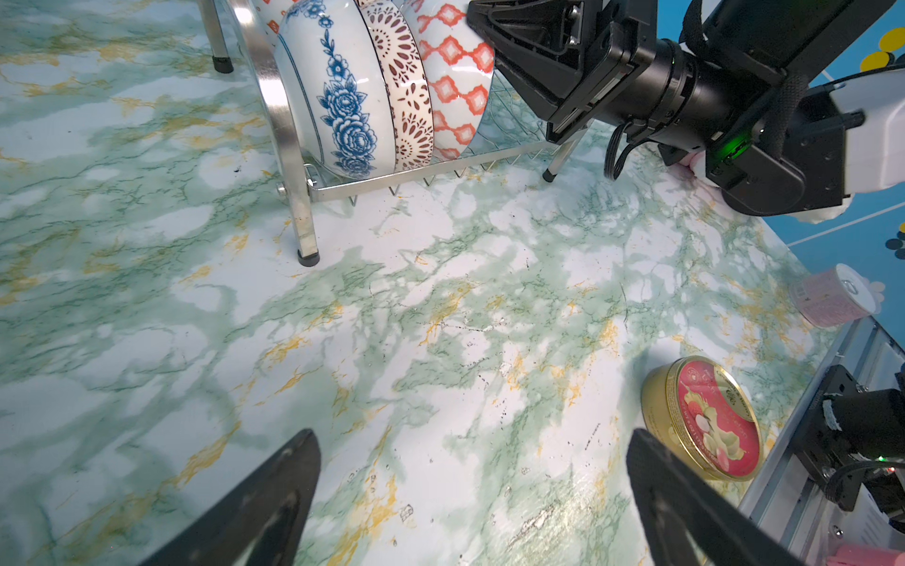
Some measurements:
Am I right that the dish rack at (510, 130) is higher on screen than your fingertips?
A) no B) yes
B
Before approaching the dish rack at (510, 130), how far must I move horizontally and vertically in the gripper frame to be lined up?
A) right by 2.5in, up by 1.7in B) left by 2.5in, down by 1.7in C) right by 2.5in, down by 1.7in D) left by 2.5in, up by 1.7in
A
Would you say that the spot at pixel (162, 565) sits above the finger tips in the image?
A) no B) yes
A
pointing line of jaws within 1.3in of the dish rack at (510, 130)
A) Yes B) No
B
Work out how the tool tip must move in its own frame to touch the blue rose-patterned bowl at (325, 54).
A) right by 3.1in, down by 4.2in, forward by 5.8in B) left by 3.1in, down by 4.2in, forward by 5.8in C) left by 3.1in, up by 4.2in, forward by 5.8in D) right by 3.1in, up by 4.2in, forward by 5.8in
C
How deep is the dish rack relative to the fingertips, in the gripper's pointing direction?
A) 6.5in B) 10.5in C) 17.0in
C
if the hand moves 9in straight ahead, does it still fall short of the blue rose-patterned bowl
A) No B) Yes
A
